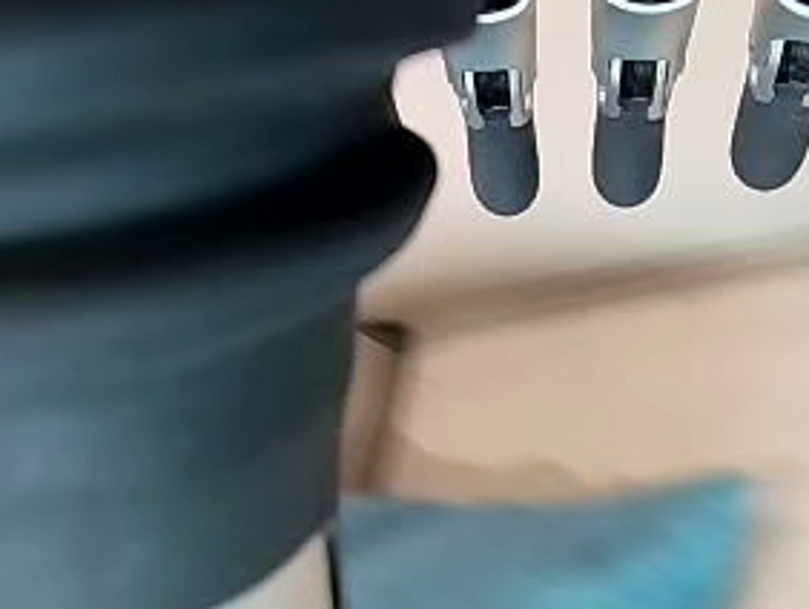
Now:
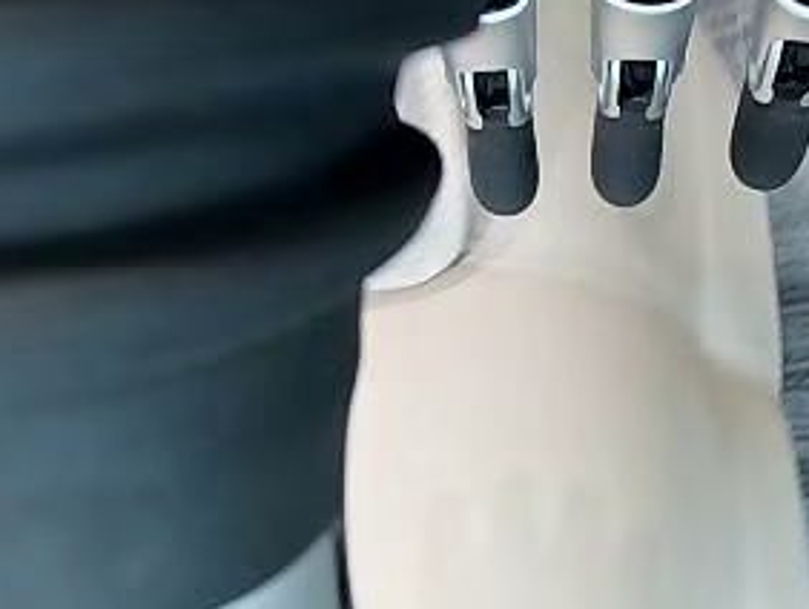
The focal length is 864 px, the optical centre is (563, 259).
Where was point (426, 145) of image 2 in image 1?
on the gripper
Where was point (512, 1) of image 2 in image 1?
on the gripper
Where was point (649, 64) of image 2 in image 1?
on the gripper
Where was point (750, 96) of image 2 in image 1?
on the gripper
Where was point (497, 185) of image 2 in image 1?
on the gripper
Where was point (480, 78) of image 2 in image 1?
on the gripper
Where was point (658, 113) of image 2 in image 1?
on the gripper
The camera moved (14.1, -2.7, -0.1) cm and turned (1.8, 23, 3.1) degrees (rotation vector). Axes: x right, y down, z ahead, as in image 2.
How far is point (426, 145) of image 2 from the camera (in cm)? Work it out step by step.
Same point in image 1: it moves with the camera, so can't triangulate
Estimated depth ≈ 6.6 cm
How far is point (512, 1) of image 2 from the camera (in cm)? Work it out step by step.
Same point in image 1: it moves with the camera, so can't triangulate
Estimated depth ≈ 13.0 cm
